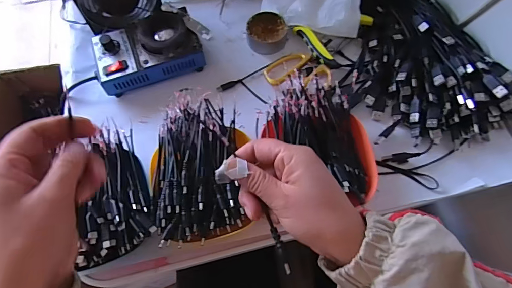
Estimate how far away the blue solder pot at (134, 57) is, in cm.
50.5
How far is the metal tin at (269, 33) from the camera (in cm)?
53.8
